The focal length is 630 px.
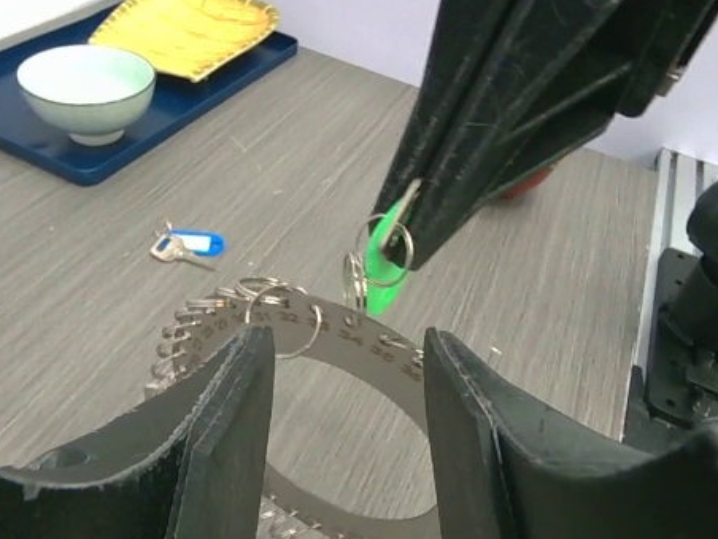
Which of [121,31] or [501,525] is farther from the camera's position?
[121,31]

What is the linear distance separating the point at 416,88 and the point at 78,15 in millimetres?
414

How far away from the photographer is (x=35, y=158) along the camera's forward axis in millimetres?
515

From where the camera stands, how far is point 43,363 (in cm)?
38.2

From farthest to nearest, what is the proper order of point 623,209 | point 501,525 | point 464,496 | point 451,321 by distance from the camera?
point 623,209, point 451,321, point 464,496, point 501,525

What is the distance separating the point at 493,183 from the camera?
0.576ft

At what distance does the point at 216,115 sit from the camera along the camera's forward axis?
62.1cm

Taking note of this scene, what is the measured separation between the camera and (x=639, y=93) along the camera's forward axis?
0.172m

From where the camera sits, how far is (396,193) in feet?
0.518

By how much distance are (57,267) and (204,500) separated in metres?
0.411

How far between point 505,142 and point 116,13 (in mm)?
652

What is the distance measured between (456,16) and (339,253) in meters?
0.362

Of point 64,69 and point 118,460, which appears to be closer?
point 118,460

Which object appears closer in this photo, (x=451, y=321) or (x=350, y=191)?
(x=451, y=321)

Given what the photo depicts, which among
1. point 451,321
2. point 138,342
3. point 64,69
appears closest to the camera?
point 138,342

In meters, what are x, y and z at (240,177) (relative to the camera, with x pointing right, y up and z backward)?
(-0.105, 0.082, -0.552)

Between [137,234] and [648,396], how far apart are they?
1.285ft

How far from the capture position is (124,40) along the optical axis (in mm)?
662

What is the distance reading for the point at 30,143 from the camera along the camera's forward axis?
0.538 meters

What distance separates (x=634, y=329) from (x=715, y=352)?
58 mm

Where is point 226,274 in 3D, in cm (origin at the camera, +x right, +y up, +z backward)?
(-9.8, -0.3, -46.3)

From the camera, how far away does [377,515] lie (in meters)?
0.343

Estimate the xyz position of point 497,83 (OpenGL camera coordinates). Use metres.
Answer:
(0.031, 0.042, -0.140)
